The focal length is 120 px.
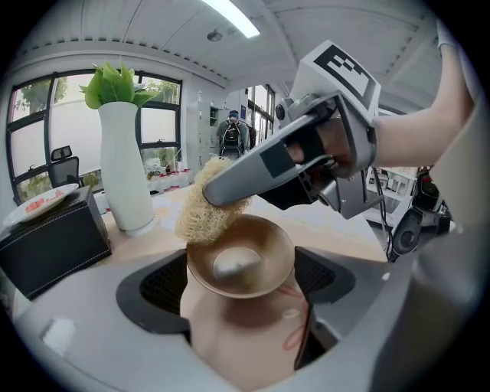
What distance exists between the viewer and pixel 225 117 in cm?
230.2

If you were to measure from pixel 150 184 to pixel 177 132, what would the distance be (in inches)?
51.90

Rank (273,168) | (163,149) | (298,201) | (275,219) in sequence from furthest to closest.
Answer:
(163,149)
(275,219)
(298,201)
(273,168)

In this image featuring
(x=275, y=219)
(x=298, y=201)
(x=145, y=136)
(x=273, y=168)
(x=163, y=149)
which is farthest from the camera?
(x=163, y=149)

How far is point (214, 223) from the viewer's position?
0.12 metres

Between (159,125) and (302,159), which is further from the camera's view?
(159,125)

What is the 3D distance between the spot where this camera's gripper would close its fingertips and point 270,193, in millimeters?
65

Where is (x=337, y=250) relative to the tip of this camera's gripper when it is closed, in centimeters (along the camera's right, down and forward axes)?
(15.8, 4.5, 4.5)

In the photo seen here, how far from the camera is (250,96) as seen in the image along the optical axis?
3969 millimetres

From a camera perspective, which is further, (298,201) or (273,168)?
(298,201)

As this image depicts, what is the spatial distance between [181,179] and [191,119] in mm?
1244

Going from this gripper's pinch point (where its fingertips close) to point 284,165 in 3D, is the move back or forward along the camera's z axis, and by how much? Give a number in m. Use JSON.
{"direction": "back", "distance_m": 0.020}

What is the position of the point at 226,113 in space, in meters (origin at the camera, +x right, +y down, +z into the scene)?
(-0.343, -1.789, 2.266)

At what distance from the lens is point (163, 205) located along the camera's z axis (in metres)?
0.28

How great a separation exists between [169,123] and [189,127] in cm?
52.5

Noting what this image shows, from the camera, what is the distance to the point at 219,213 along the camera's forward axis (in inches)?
4.59

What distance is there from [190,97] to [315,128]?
3095 millimetres

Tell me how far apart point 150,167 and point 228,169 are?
2.54 meters

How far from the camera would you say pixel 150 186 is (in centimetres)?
177.4

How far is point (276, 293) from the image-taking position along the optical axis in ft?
0.34

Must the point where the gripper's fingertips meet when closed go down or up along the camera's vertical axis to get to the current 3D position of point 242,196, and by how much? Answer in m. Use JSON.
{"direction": "up", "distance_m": 0.052}

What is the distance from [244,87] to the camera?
97.71 inches

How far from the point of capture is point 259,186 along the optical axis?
98mm

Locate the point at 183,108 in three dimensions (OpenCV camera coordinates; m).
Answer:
(-1.295, -1.885, 2.068)

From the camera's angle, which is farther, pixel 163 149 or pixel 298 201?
pixel 163 149

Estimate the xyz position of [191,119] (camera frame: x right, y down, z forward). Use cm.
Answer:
(-103.0, -150.7, 200.8)

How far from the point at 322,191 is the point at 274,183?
5.7 cm
